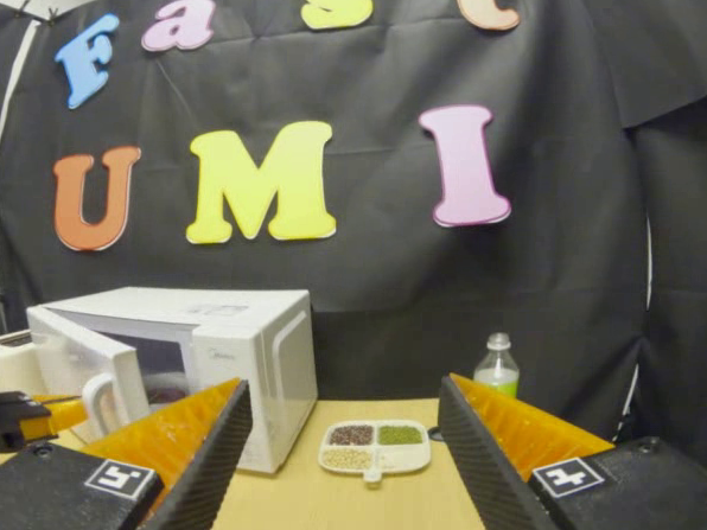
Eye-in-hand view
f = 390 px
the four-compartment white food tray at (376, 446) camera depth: 49.1 cm
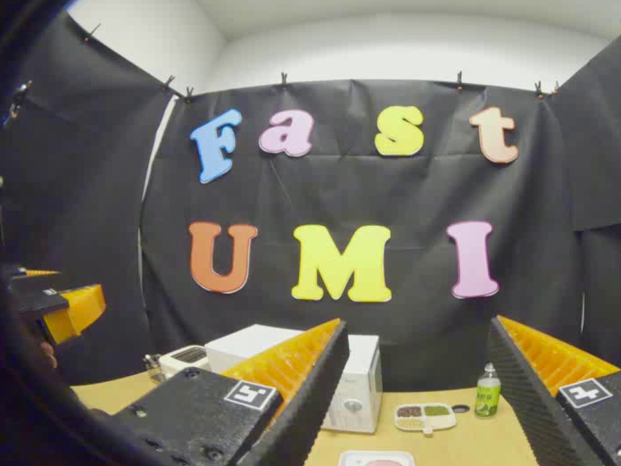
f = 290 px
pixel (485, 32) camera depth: 122.5 cm
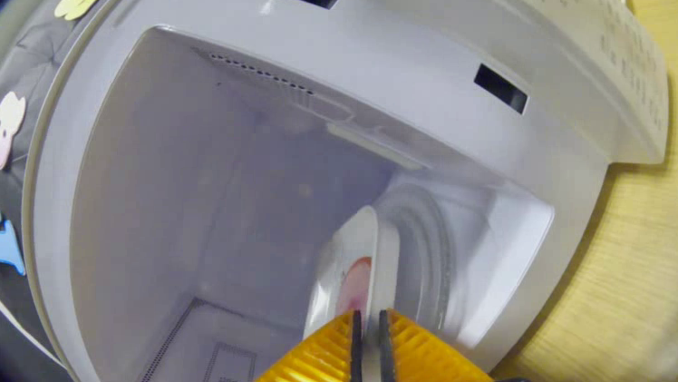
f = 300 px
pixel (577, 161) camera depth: 11.0 cm
